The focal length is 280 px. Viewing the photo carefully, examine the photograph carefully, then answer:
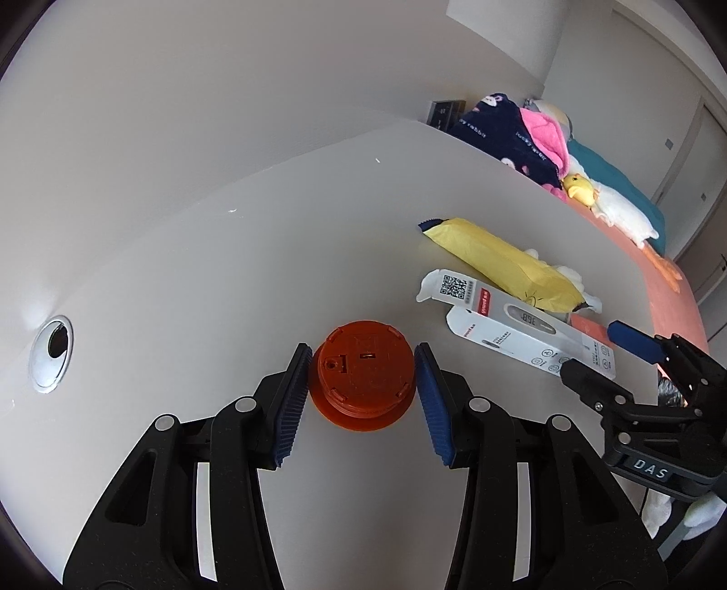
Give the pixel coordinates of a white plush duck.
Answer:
[609, 204]

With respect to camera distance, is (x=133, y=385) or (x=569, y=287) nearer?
(x=133, y=385)

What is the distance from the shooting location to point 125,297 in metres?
0.147

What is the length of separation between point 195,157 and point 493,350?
0.274m

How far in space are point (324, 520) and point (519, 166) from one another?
24.23 inches

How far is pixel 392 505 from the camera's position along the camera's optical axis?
0.109 meters

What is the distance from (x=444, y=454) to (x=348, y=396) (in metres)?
0.037

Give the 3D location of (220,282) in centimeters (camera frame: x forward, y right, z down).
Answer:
(17.1, -9.8, -0.5)

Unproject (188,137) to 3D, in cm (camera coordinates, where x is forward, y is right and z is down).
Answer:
(16.5, -14.0, -12.0)

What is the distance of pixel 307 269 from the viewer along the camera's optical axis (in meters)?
0.190

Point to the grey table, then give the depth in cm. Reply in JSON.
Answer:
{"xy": [272, 253], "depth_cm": 19.3}

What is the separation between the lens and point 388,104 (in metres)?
0.346

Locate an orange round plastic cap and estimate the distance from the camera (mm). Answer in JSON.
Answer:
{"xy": [363, 379], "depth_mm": 94}

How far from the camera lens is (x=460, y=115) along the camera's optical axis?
54.4 centimetres

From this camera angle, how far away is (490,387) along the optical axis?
0.157 meters

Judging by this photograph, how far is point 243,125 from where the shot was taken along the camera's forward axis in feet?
0.659

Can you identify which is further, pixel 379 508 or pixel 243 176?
pixel 243 176

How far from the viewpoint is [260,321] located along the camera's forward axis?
0.160 metres

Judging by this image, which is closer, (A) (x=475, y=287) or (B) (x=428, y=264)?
(A) (x=475, y=287)

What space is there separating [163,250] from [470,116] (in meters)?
0.598
